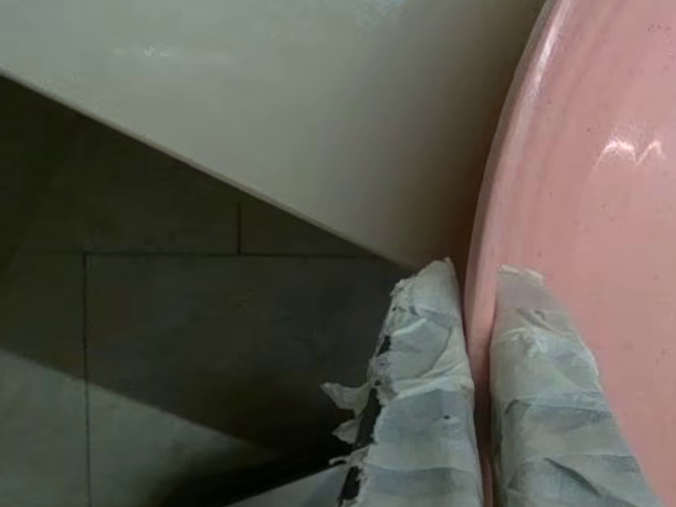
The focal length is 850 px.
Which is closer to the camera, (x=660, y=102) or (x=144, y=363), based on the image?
(x=660, y=102)

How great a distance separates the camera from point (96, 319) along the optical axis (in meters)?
1.04

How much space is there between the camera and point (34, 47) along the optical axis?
0.14m

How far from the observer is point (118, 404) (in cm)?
105.5

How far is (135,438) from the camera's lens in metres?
1.06

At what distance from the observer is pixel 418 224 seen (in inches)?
6.07

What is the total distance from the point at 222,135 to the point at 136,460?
99.3 cm

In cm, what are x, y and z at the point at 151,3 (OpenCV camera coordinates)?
(-2.9, -3.9, 14.0)

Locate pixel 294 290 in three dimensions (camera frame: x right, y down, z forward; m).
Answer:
(-0.053, 0.049, 1.080)

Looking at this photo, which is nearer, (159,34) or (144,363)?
(159,34)

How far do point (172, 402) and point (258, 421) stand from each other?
11.1 centimetres

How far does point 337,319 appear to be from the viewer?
109.4 cm

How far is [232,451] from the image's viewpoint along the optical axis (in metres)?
1.09

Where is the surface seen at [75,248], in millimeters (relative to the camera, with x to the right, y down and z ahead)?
(-306, -3, 1026)

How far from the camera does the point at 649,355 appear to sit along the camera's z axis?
0.16m

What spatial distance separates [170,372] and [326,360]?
19.6 centimetres

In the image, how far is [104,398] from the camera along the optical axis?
3.448ft

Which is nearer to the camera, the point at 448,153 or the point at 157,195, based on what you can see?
the point at 448,153

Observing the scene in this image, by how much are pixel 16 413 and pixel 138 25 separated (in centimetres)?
98.9

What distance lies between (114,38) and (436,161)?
5.7 cm

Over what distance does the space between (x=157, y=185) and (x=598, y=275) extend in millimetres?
923
